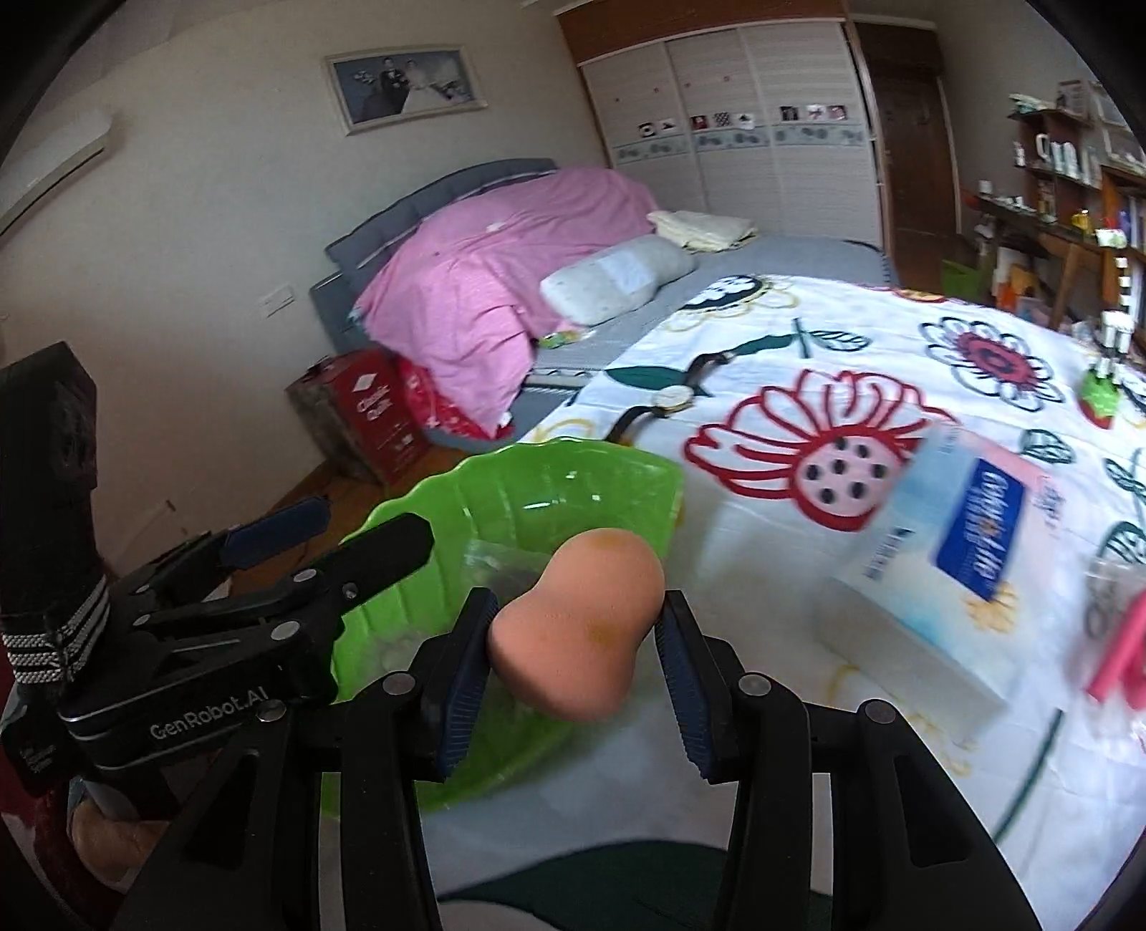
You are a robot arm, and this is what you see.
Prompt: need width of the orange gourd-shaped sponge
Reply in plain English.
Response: It's about 3.1cm across.

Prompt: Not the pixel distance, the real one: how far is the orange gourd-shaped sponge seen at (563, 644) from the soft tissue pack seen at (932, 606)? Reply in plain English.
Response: Around 12.2cm, point to point.

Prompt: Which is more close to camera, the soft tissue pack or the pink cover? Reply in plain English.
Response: The soft tissue pack is closer to the camera.

